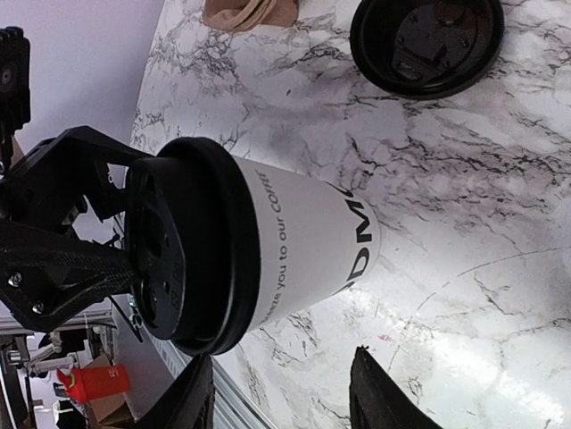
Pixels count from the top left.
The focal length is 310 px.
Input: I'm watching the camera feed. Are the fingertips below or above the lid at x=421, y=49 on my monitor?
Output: below
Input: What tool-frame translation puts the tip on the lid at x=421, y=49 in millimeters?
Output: 80 right, 106 up, 107 forward
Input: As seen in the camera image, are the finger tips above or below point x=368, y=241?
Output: below
